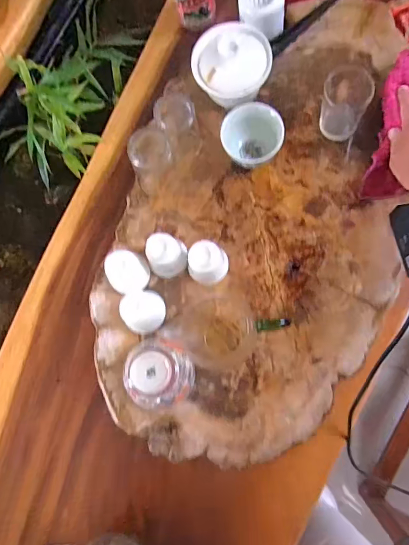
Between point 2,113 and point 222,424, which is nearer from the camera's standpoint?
point 222,424

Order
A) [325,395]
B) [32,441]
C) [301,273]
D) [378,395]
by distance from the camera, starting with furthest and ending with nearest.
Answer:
[378,395]
[32,441]
[301,273]
[325,395]

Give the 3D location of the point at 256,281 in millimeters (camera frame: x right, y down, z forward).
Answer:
(67, 13, 467)

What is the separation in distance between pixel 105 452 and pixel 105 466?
1.8cm

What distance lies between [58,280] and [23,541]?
0.36m

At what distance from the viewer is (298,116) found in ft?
1.66

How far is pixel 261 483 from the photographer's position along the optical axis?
17.78 inches

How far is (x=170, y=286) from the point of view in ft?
1.58

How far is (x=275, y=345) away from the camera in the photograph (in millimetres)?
444

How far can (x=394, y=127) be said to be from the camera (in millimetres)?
463

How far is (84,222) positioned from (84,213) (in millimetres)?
12

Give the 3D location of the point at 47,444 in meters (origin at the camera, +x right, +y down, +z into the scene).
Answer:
(-0.215, 0.238, 0.504)

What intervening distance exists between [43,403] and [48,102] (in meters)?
0.43

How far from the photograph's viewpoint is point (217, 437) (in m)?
0.42

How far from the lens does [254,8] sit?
0.51m

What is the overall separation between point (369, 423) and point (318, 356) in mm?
829

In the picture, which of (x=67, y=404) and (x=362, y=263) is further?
(x=67, y=404)

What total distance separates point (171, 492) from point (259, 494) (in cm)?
11.4

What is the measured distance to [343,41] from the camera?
1.706 feet

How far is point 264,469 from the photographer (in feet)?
1.50

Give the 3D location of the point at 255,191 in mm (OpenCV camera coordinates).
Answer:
(68, -103, 493)

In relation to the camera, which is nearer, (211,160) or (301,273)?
(301,273)

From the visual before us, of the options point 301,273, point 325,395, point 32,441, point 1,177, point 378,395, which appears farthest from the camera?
point 378,395
